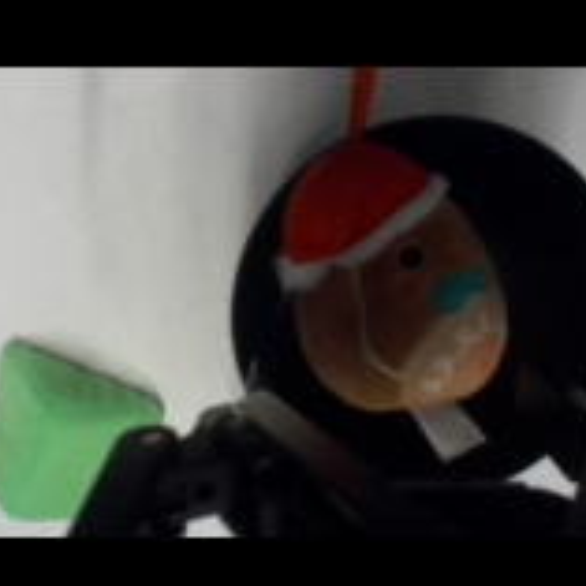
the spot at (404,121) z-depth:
184 millimeters.
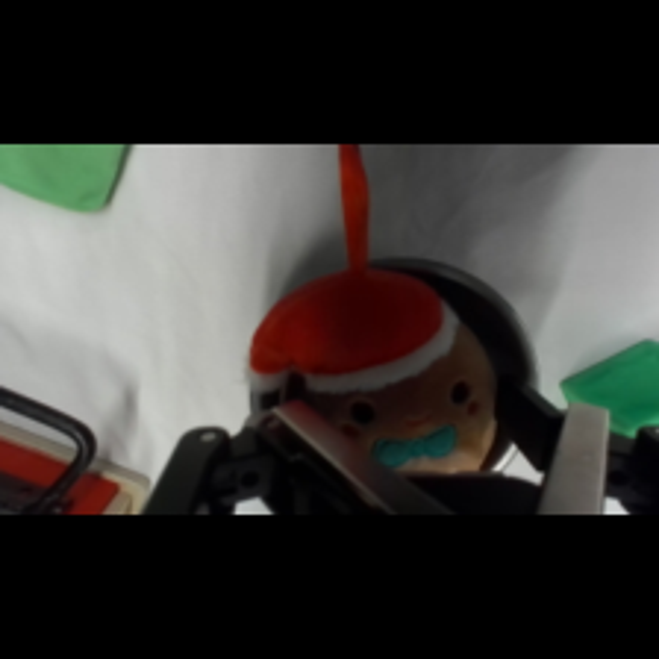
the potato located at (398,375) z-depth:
123 millimeters.
